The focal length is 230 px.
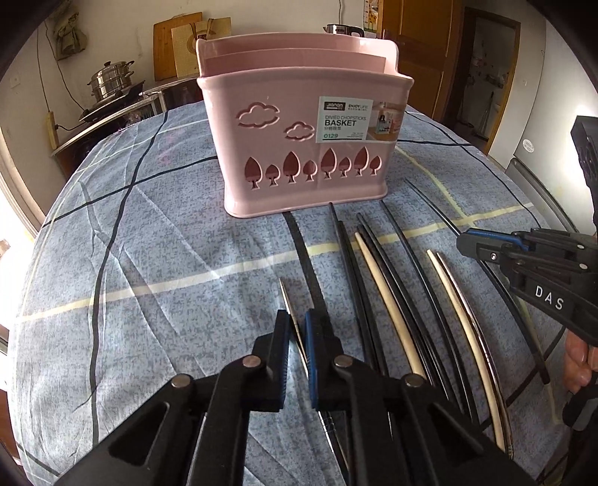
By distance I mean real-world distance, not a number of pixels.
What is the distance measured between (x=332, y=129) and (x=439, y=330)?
148mm

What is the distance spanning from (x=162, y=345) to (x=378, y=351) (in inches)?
4.89

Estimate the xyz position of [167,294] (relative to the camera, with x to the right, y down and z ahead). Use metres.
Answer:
(-0.084, 0.024, 0.132)

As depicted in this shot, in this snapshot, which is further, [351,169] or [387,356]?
[351,169]

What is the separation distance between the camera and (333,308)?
0.130 meters

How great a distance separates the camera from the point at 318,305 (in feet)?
0.429

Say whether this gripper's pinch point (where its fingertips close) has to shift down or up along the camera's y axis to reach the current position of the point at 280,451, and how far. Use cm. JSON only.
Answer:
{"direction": "down", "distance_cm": 6.0}

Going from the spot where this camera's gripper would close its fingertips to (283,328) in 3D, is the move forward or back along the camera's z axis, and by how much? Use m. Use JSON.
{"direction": "back", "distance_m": 0.026}

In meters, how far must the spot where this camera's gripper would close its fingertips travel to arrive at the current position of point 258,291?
0.027

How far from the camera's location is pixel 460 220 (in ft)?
0.574

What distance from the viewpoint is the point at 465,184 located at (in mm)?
209

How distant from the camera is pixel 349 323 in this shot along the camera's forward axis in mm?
124

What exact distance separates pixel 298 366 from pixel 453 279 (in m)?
0.123

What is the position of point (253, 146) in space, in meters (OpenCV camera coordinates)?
(-0.027, -0.071, 0.135)

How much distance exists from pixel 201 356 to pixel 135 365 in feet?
0.153

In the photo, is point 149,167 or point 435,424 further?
point 149,167

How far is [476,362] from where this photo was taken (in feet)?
0.333

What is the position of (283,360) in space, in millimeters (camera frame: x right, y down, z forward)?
(-5, 39, 82)

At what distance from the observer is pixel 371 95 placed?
116 millimetres

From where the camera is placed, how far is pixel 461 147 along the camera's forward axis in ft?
0.917

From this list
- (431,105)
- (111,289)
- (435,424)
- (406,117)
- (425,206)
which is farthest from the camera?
(431,105)

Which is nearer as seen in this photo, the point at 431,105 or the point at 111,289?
the point at 111,289

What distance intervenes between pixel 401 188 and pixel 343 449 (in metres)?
0.212

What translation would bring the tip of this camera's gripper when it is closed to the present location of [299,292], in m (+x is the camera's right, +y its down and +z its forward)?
(0.003, -0.014, 0.005)

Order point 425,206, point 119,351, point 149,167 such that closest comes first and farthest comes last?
point 119,351 < point 425,206 < point 149,167

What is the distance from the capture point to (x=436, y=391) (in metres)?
0.057

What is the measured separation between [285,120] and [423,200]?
145 millimetres
